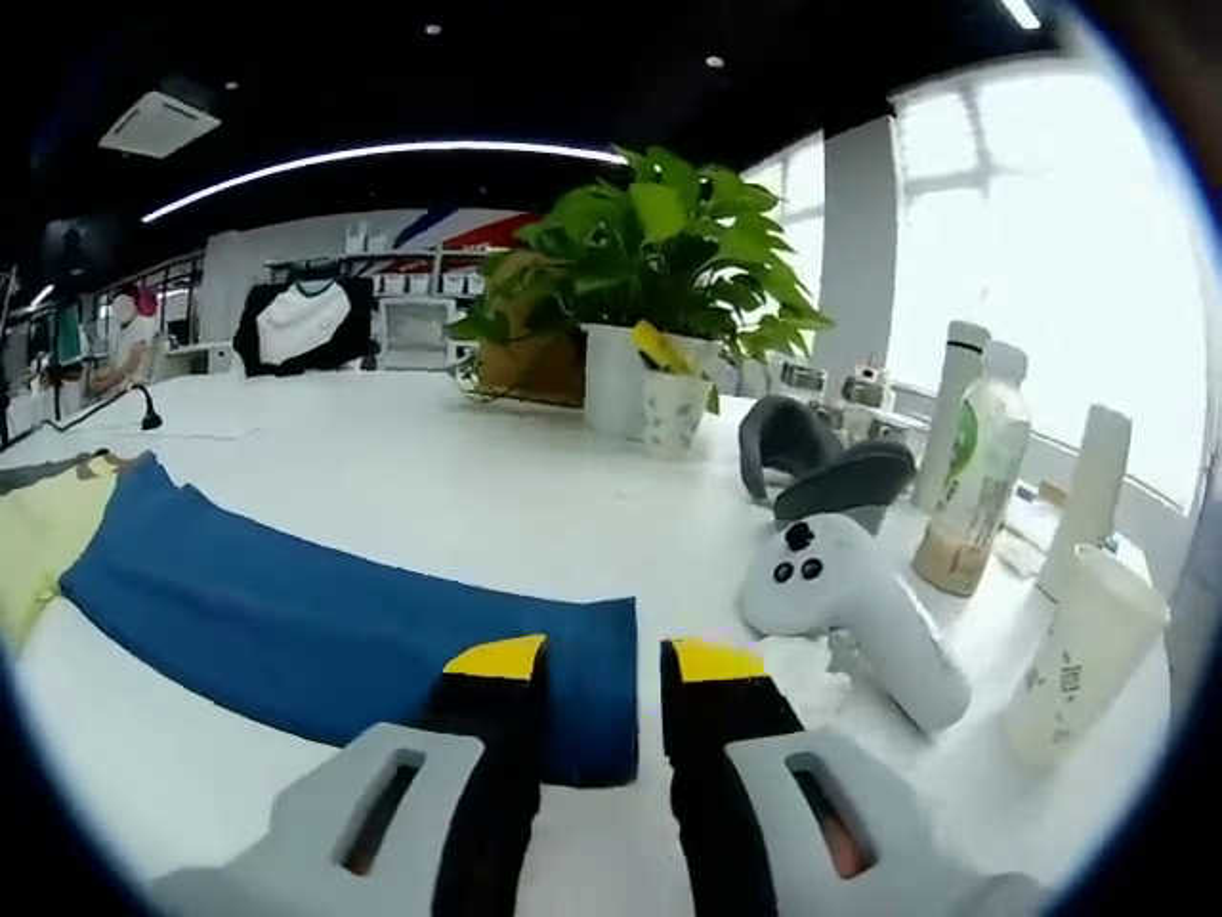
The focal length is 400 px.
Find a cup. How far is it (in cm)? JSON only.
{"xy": [676, 400], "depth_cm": 39.7}
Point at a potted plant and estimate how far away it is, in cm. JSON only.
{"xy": [680, 249], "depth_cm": 37.7}
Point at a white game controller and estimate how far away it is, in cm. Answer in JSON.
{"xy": [821, 577], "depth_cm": 14.6}
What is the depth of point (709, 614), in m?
0.176
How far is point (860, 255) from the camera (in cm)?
175.0
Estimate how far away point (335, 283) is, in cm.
86.8
